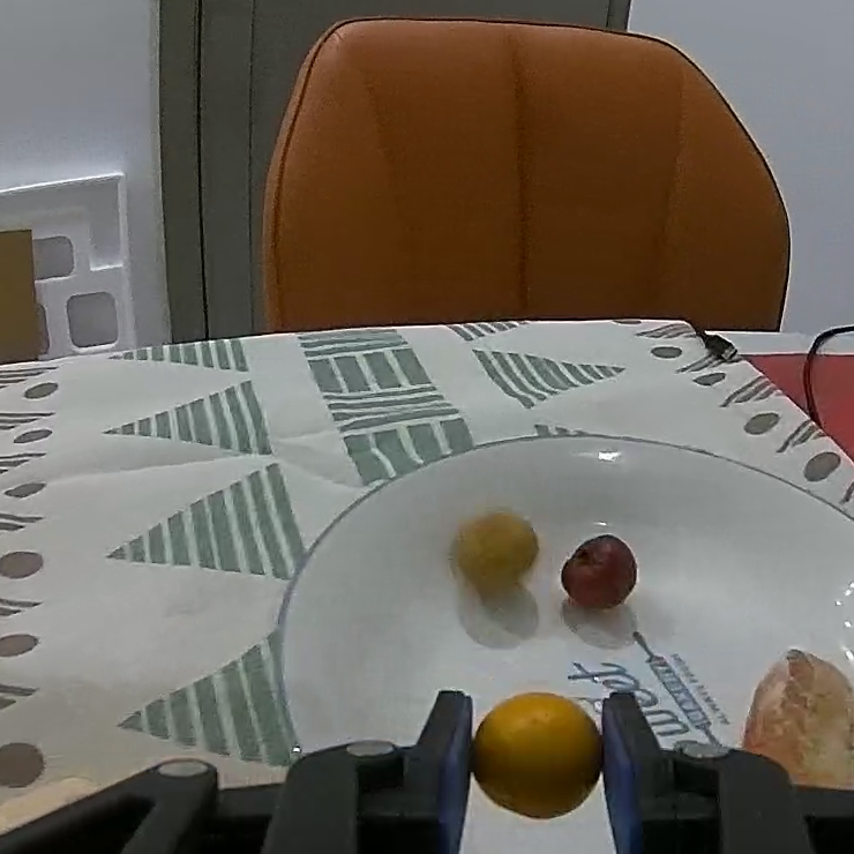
Input: Let me check the distance from the white plate at (x=751, y=568) to the red fruit at (x=597, y=578). Tell me briefly.
Output: approx 6.2 centimeters
Input: What gripper opening do I need for the red fruit at (x=597, y=578)? Tell me briefly.
Output: 2.6 centimeters wide.
